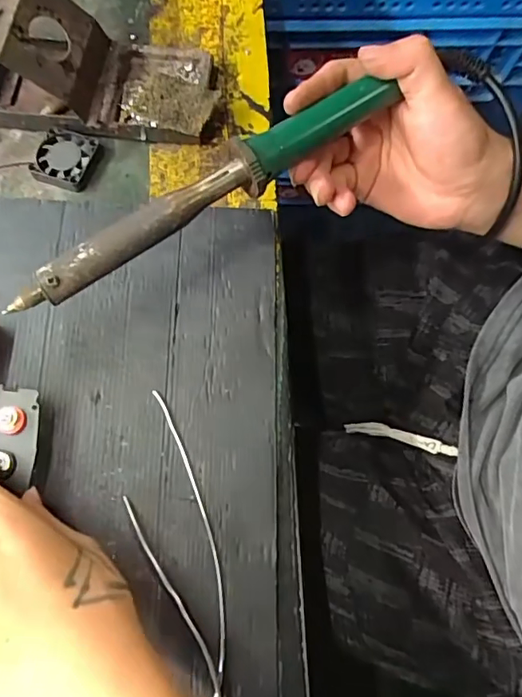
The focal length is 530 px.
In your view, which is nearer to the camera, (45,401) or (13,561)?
(13,561)

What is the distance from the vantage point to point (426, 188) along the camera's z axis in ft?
1.053

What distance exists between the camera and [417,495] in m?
0.423

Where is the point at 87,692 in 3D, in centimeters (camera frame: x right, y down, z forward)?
(-6.2, 12.2, 19.2)

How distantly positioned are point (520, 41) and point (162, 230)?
22.31 inches

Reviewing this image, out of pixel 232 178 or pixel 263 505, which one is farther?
pixel 263 505

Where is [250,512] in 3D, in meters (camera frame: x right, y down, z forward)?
(-0.007, 0.094, 0.310)

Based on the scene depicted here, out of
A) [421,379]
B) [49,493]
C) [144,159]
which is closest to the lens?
[49,493]

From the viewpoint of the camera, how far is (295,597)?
0.301m

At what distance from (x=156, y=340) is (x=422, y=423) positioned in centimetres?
22.6

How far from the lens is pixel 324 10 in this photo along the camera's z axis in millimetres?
574

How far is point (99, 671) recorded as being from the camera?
0.648 ft

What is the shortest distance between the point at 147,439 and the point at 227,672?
131mm

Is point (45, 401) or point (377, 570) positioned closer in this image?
point (45, 401)

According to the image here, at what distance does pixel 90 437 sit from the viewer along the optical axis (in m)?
0.320

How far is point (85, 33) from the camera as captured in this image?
0.340m

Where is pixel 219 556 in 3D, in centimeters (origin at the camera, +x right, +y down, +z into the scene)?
(-2.4, 11.7, 30.4)

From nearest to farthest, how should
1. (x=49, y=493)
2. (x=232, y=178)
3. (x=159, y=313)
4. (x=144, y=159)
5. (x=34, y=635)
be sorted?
1. (x=34, y=635)
2. (x=232, y=178)
3. (x=49, y=493)
4. (x=159, y=313)
5. (x=144, y=159)

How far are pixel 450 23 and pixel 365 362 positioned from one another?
0.407 metres

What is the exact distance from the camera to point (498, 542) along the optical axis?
1.212ft

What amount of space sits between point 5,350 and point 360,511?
28.2cm

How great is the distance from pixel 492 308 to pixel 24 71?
38.5cm

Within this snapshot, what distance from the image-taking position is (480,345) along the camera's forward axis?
41.4 centimetres
